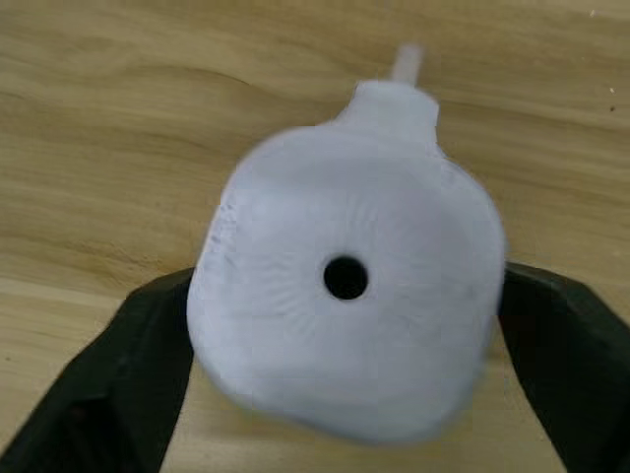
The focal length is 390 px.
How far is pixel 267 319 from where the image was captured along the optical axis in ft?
0.236

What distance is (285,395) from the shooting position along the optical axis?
69 millimetres

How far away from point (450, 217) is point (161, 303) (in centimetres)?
5.9

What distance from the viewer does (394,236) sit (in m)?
0.075

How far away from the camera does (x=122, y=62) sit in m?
0.124

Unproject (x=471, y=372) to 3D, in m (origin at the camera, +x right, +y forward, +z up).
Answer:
(0.029, 0.073, -0.026)

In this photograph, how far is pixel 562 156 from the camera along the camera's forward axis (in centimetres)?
12.3

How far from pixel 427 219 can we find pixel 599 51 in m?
0.112

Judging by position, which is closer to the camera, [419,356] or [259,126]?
[419,356]

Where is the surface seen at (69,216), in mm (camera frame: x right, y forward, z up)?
(-75, 116, 6)

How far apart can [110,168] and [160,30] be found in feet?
0.164

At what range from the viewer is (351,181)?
0.249ft

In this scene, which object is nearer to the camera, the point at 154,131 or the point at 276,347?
the point at 276,347

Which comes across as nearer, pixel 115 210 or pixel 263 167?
pixel 263 167

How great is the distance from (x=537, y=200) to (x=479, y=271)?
62 mm

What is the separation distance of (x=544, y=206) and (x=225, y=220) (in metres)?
0.100

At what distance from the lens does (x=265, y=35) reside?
127 mm

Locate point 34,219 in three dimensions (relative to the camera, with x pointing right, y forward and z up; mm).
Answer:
(-86, 116, 6)

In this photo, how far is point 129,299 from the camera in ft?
0.249

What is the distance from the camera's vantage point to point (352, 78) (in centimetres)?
12.5

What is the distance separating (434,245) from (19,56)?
143mm
